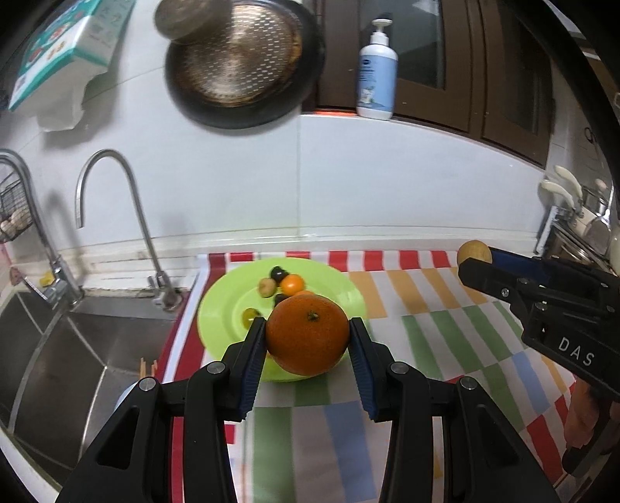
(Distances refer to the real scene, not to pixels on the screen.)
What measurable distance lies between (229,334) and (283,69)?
337 millimetres

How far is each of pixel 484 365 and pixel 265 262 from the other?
0.37 metres

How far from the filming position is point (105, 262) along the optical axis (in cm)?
37.5

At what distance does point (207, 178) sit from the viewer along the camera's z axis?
1.098 feet

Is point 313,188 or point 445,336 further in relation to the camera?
point 313,188

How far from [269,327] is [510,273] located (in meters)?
0.14

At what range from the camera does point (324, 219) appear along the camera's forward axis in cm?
39.8

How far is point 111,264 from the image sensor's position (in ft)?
1.24

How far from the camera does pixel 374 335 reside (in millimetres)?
288

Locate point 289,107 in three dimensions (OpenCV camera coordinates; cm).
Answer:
(-2.4, -21.3, 27.5)

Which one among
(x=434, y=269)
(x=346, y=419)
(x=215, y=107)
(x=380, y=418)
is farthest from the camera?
(x=434, y=269)

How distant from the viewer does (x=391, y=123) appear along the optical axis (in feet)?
1.02

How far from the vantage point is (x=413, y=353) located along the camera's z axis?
10.27 inches

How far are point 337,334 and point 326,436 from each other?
0.523ft

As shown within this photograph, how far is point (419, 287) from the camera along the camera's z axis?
1.205 feet

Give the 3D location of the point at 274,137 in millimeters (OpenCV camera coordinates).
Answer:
(-48, -183, 312)

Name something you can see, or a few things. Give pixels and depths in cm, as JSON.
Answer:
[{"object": "large round orange fruit", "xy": [308, 334], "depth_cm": 9.3}]

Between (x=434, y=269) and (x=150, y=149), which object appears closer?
(x=150, y=149)
